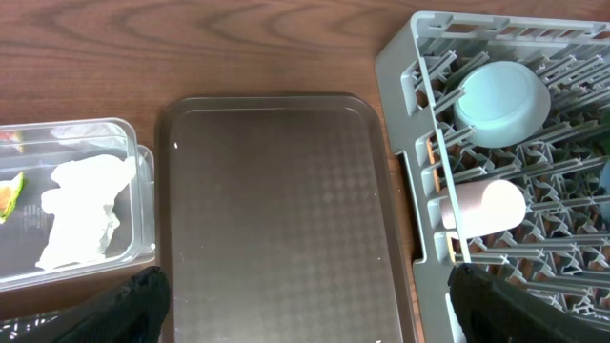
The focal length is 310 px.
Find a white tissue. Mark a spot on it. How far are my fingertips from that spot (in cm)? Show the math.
Where the fingertips would meet: at (304, 281), depth ≈ 9.5 cm
White tissue: at (91, 179), depth ≈ 32.7 cm
Ahead = object depth − fingertip depth = 32.7 − 9.5 = 23.2 cm
Right of the fingertips ≈ -22.9 cm
Down from the fingertips ≈ -2.6 cm
Total distance = √(ahead² + right² + down²) = √(23.2² + (-22.9)² + (-2.6)²) = 32.7 cm
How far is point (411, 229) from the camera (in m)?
0.431
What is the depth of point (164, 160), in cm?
37.6
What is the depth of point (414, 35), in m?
0.389
